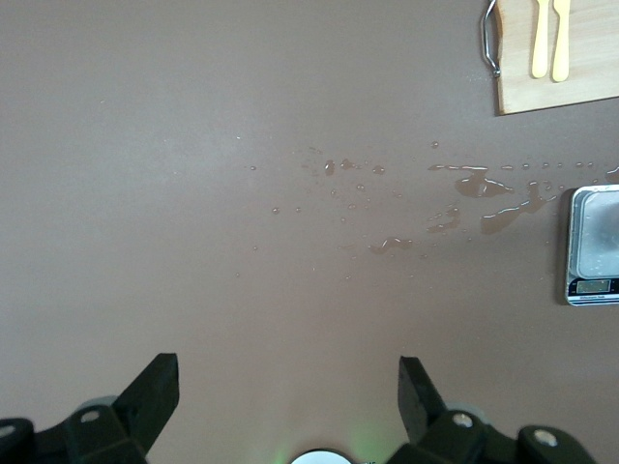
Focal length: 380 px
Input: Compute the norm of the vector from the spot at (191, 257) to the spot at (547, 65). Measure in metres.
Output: 0.649 m.
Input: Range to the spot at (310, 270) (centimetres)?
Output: 65.6 cm.
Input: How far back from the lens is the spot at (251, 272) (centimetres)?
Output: 65.8 cm.
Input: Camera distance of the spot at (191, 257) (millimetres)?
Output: 655 mm.
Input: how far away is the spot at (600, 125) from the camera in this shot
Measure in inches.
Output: 23.6 in.
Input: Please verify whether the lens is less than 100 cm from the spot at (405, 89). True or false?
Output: True.
